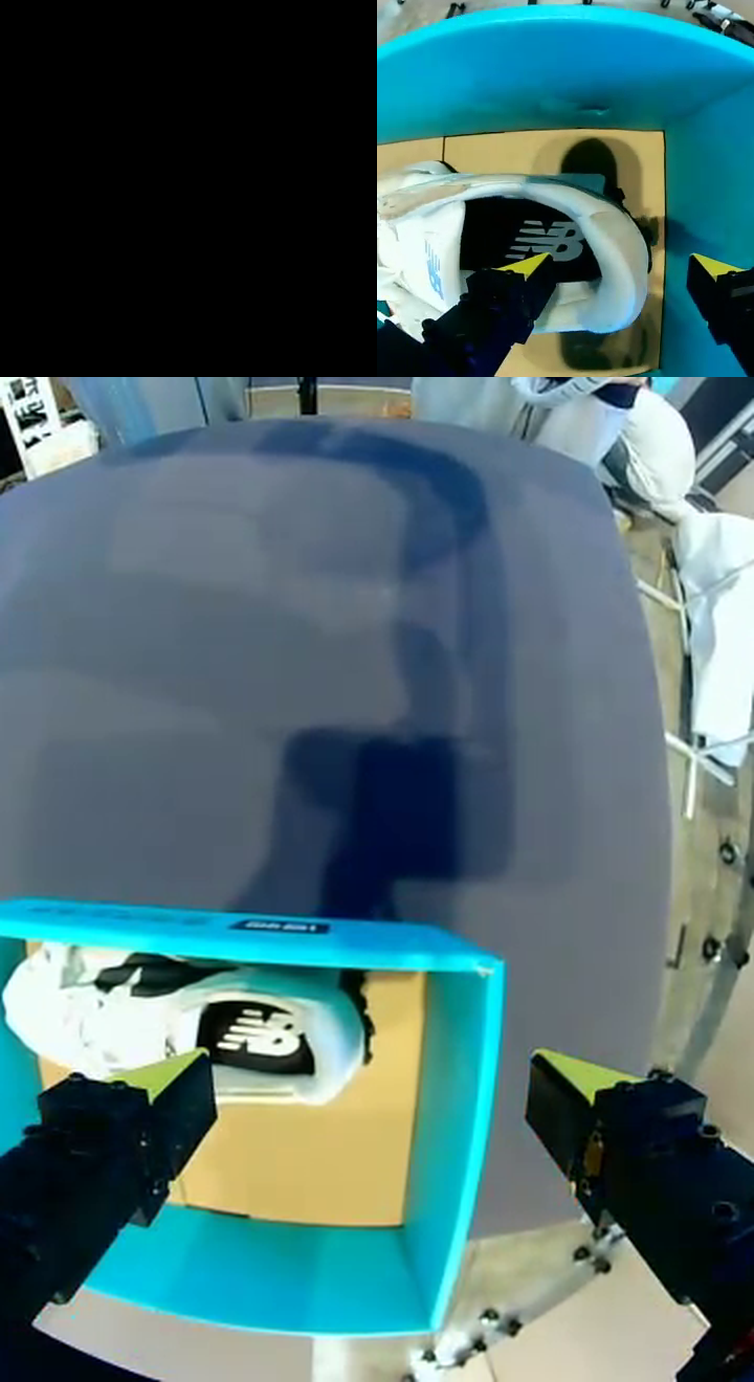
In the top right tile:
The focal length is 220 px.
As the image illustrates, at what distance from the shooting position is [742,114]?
0.080 m

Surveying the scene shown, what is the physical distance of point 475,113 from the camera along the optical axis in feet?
0.448

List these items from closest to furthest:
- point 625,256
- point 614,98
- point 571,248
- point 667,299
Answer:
point 625,256 < point 614,98 < point 571,248 < point 667,299

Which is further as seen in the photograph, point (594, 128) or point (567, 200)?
point (594, 128)

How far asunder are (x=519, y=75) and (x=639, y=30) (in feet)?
0.188

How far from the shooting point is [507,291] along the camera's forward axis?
2.91 inches

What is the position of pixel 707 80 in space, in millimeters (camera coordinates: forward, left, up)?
(79, -65, 53)

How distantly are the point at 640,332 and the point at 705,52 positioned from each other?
24.6cm

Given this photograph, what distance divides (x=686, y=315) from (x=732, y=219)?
0.344 feet

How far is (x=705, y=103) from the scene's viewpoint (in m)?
0.108

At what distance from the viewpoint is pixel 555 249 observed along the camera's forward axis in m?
0.146

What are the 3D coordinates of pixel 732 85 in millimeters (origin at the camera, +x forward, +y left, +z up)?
(78, -81, 53)

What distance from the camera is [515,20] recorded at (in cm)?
5.4

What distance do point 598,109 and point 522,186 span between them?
7.6 centimetres

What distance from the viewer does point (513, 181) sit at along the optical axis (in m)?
0.095

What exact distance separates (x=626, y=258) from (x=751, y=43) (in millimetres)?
1717

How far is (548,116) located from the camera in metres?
0.151

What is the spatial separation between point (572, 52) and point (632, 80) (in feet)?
0.118

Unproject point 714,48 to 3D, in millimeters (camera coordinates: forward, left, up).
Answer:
(55, -51, 52)

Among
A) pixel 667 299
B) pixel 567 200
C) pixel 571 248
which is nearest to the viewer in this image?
pixel 567 200

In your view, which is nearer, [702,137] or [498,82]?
[498,82]

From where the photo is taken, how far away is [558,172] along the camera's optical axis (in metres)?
0.187

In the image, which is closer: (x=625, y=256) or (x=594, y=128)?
(x=625, y=256)
